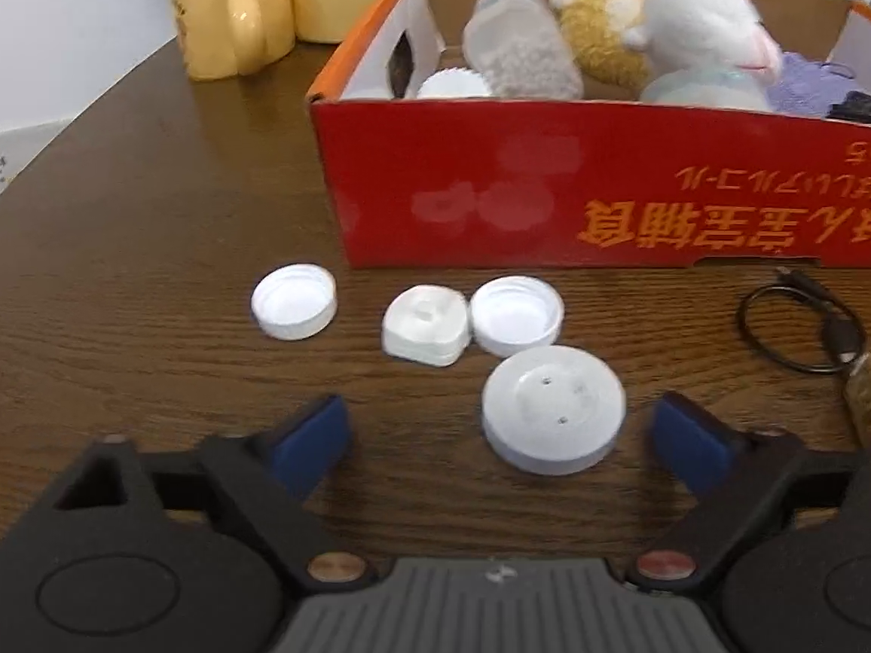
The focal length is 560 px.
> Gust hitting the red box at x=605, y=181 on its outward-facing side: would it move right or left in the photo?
left
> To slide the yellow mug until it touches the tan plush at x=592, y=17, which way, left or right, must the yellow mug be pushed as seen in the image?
right
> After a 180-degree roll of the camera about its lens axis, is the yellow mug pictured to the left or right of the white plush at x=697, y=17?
right
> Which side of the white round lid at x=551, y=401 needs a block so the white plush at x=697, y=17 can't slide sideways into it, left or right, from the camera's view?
right
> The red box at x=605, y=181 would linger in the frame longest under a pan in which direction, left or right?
right
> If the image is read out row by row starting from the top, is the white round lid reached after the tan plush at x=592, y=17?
yes
